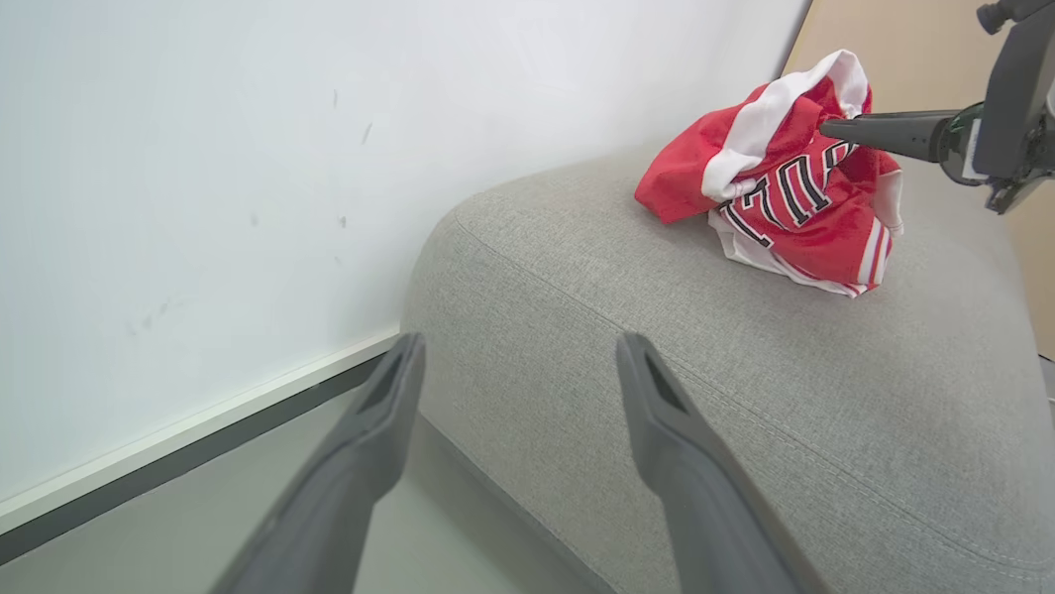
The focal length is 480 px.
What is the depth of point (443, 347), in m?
0.45
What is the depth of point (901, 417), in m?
0.30
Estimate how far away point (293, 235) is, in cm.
47.9
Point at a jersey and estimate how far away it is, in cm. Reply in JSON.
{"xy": [795, 190], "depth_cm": 34.8}
